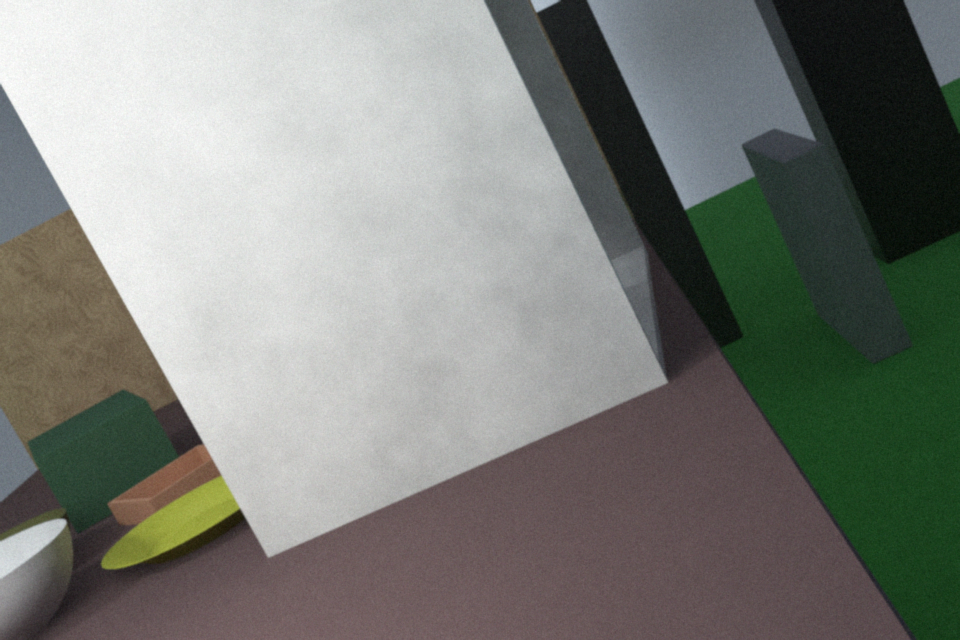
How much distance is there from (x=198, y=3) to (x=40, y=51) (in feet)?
0.369

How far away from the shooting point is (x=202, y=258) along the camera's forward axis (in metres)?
0.838

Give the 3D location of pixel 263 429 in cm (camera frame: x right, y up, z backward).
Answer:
(-15.0, -7.6, -86.4)

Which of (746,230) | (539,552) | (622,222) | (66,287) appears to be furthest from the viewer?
(746,230)

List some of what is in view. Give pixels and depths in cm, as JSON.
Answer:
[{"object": "plate", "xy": [178, 527], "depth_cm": 109.1}]

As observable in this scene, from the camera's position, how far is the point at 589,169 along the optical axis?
1.232 metres

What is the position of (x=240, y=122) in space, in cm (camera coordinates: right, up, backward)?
(-15.7, 12.9, -81.3)

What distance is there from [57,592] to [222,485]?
0.182 meters

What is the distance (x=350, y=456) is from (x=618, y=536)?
284mm

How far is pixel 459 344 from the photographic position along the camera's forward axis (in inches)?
32.85

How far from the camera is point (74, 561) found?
1184mm

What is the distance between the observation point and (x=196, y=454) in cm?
129.5

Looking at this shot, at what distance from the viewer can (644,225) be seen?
11.033 ft

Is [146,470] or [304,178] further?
[146,470]

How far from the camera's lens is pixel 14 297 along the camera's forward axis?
1.902 m

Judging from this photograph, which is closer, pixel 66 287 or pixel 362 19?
pixel 362 19

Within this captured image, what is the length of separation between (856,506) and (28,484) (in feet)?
4.513

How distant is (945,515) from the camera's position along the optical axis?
2.011 m
